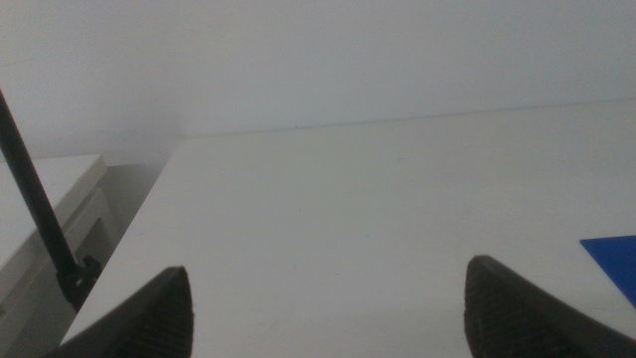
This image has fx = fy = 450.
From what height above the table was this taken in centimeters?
24.4 cm

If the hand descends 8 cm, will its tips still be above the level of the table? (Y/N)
Y

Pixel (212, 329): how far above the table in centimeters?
0.0 cm

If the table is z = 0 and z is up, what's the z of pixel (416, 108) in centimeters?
1.9 cm

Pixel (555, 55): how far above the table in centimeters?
7.0 cm

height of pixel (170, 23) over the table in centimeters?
16.4 cm

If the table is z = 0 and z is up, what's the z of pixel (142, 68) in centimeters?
11.2 cm

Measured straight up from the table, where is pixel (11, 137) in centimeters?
11.6 cm

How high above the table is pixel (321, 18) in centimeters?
15.0 cm

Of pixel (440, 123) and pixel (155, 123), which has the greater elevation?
pixel (155, 123)

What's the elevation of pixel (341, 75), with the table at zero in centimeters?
7.5 cm

